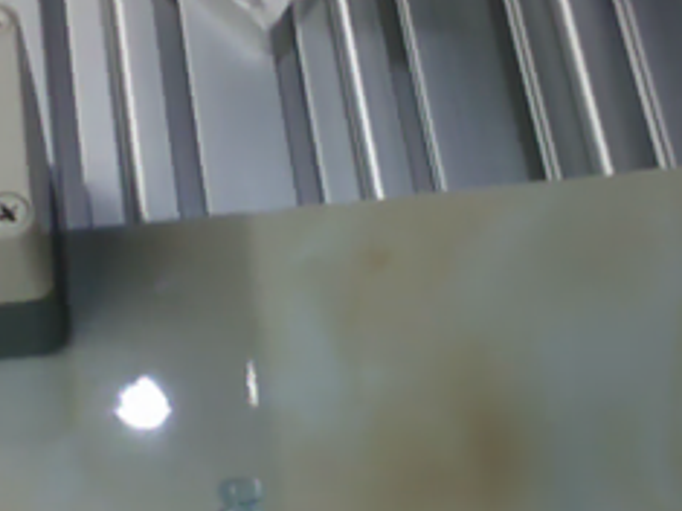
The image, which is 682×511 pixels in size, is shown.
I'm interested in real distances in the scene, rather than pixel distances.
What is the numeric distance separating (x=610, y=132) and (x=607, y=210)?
0.106 ft

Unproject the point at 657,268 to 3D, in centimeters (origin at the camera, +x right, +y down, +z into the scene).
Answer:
(10.4, 0.5, 43.9)

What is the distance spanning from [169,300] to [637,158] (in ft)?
0.553

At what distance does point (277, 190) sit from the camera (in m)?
0.441

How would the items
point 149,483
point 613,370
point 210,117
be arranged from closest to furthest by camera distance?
point 149,483 < point 613,370 < point 210,117

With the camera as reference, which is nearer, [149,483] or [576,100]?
[149,483]

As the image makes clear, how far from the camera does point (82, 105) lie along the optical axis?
44.9cm

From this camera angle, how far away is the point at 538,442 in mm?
408

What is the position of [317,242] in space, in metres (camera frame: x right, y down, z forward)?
(-0.008, -0.004, 0.431)

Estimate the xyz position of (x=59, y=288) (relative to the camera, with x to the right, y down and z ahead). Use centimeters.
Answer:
(-8.5, 1.0, 39.1)

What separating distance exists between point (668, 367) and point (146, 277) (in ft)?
0.557

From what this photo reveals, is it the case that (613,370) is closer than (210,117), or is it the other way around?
(613,370)

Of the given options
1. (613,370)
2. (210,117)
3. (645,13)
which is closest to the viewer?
(613,370)

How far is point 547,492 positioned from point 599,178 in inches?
4.45

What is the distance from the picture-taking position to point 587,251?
44.0cm

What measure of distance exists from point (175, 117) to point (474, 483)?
0.526 feet

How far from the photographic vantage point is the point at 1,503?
1.258 feet

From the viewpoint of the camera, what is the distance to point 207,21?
468 millimetres

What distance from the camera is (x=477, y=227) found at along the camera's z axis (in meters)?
0.440

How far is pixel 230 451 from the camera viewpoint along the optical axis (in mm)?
397

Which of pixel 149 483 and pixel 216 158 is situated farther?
pixel 216 158

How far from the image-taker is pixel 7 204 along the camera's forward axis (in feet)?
1.105

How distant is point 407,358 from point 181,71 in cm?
13.1
